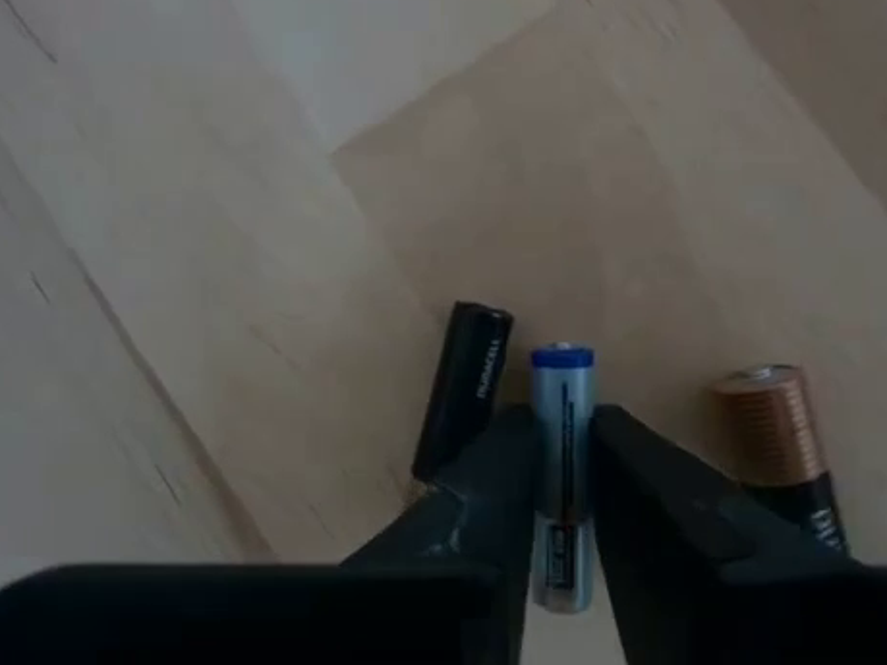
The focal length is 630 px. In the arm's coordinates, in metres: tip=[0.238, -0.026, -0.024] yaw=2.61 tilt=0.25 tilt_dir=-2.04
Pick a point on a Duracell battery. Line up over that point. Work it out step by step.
Duracell battery: pixel (462, 387)
Going straight down, the gripper lands at: (557, 428)
Error right in the image ≈ -0.015 m
Error up in the image ≈ 0.011 m
Image right, in the arm's axes = (cos(yaw), sin(yaw)) = (cos(2.61), sin(2.61)) = (-0.862, 0.507)
Image up, in the arm's axes = (-sin(yaw), cos(yaw)) = (-0.507, -0.862)
Move = error right × image right + error up × image up = -0.015 × (-0.862, 0.507) + 0.011 × (-0.507, -0.862) = (0.007, -0.017) m
New position = tip + move = (0.238, -0.026) + (0.007, -0.017) = (0.245, -0.043) m
Length of the move = √(0.007² + (-0.017)²) = 0.018 m
Lined up already (within 0.02 m)? 0.018 < 0.02, so yes
